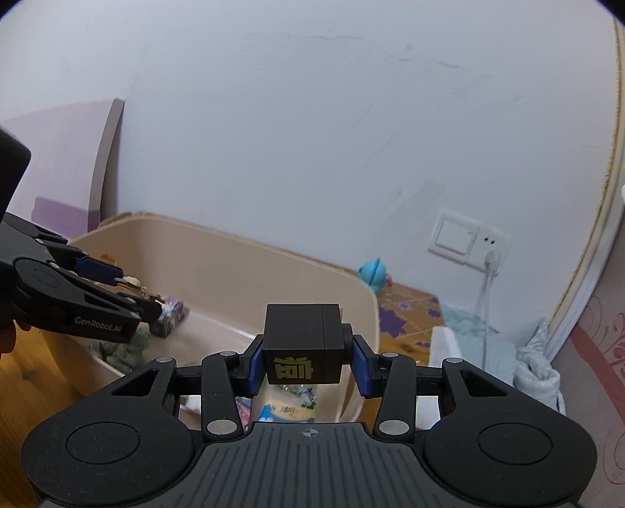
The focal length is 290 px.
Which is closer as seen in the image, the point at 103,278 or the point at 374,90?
the point at 103,278

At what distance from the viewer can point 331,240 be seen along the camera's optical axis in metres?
0.59

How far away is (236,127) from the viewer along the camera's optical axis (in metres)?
0.53

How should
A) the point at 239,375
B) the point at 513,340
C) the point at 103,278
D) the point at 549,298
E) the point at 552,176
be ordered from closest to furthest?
the point at 239,375 → the point at 103,278 → the point at 552,176 → the point at 549,298 → the point at 513,340

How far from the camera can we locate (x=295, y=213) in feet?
1.91

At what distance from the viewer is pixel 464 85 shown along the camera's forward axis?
40.3cm

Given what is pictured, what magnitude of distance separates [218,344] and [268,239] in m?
0.34

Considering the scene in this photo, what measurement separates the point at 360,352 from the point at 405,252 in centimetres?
48.8

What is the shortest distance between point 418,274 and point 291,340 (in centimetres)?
51.4

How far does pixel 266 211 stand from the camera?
23.27 inches

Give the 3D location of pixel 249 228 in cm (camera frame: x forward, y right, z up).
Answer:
(61.5, -13.4, 10.1)

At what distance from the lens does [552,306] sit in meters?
0.53

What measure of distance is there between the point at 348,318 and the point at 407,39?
0.51 m

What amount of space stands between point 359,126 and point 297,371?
1.614 feet

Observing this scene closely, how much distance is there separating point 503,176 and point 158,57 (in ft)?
2.65

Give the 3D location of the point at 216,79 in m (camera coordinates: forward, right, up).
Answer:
(0.490, -0.198, 0.410)

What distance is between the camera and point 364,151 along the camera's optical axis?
19.82 inches

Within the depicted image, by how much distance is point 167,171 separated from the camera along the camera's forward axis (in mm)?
598

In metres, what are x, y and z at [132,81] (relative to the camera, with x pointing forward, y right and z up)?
(0.511, -0.452, 0.489)

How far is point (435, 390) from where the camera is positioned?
0.09 metres

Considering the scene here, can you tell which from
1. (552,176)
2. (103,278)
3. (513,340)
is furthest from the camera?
(513,340)

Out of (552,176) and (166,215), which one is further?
(166,215)

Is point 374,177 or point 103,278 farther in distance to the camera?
point 374,177
